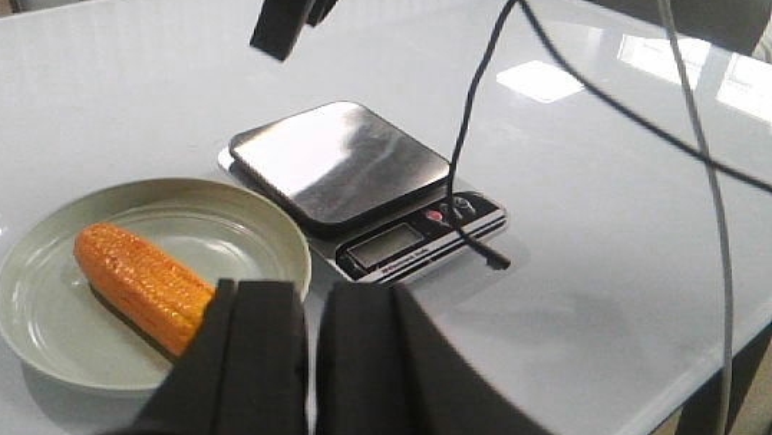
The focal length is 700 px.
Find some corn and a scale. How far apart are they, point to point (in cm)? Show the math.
Corn: pixel (148, 284), depth ≈ 41.4 cm
Scale: pixel (359, 184), depth ≈ 51.9 cm
Gap across the image ≈ 14.2 cm
Depth gap = 51.9 - 41.4 = 10.5 cm
Straight-line distance = √(gap across the image² + depth gap²) = √(14.2² + 10.5²) = 17.7 cm
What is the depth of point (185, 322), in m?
0.393
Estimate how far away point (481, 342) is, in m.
0.447
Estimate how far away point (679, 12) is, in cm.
107.4
